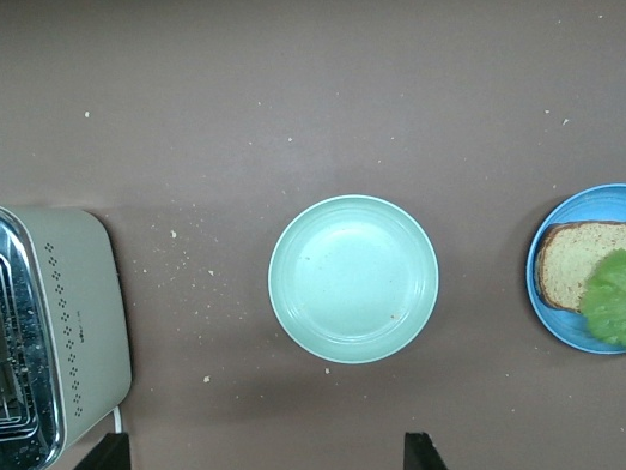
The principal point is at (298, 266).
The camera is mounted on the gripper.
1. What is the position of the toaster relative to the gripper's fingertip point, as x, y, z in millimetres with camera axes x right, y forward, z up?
(-225, 231, 52)
